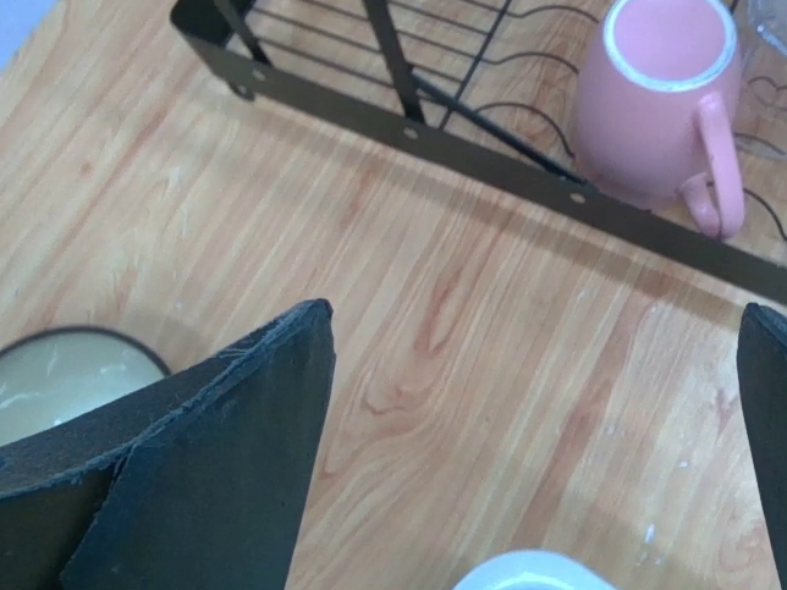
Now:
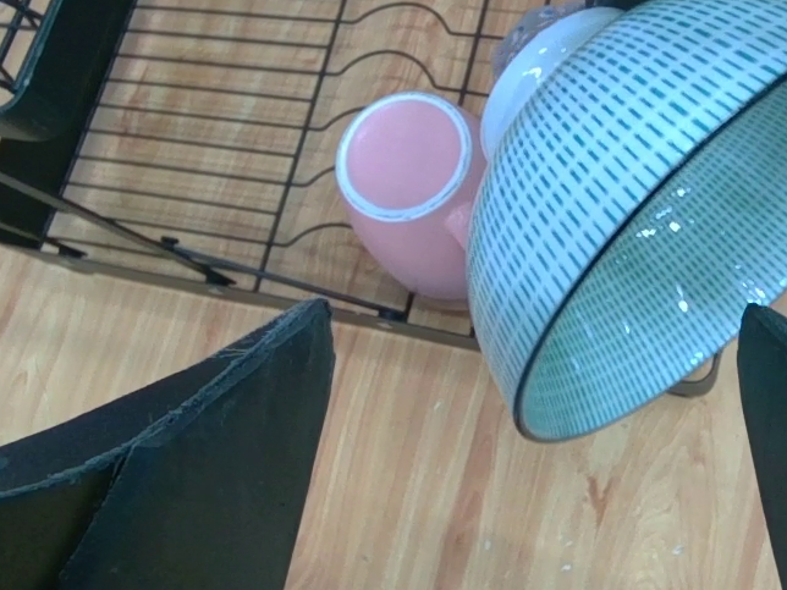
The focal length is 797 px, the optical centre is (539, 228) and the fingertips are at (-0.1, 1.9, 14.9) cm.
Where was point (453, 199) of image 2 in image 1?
[711, 84]
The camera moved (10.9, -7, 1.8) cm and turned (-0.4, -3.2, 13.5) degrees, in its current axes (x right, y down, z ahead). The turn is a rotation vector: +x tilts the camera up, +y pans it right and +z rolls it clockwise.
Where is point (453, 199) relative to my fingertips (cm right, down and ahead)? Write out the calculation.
In image 1: (711, 84)
Lens distortion: small
With the camera's turn undone = (711, 84) rotated by (0.4, 3.2, -13.5) degrees = (718, 34)
Parallax in x = 718 - 453 = 265 px
Pixels from centre = 718 - 539 = 179 px
Depth = (focal length · move right - pixels from centre · move ahead) / parallax = (797 · 10.9 - 179 · 1.8) / 265 = (8687.3 - 322.2) / 265 = 8365.1 / 265 = 31.6 cm
Right of the camera = (x - centre x) · depth / focal length = (453 - 539) · 31.6 / 797 = -3.4 cm
Down from the camera = (y - centre y) · depth / focal length = (199 - 228) · 31.6 / 797 = -1.1 cm
From the fingertips = (right, down, depth) - fingertips = (-3.4, -1.1, 31.6) - (-0.1, 1.9, 14.9) = (-3.3, -3.0, 16.7) cm
Would the fingertips close on that exact spot? no
